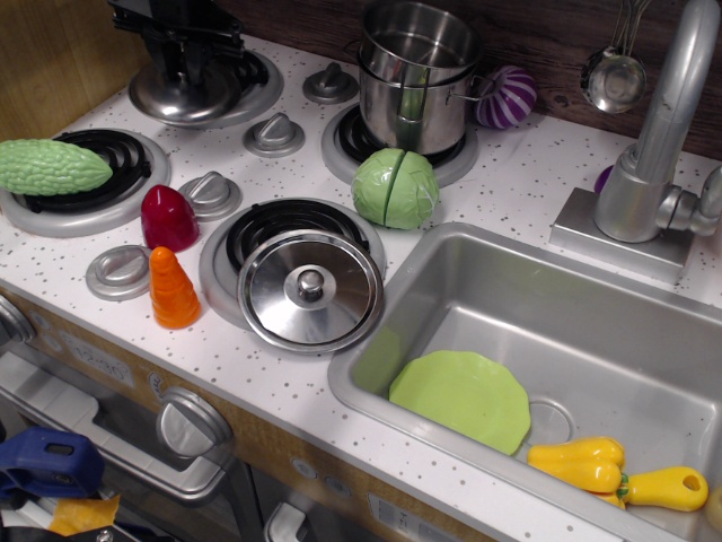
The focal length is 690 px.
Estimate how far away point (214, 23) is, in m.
0.51
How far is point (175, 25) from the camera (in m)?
0.51
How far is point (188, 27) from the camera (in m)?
0.51
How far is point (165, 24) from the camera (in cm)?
50.4
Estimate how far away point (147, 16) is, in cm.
50.6
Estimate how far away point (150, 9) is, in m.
0.51
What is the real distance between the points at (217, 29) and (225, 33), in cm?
0.6
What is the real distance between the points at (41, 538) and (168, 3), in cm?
37.0
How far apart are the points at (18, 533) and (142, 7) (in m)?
0.39
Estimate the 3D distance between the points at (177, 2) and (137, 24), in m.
0.06
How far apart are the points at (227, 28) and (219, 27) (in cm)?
0.6
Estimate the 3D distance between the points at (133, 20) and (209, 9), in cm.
6.1
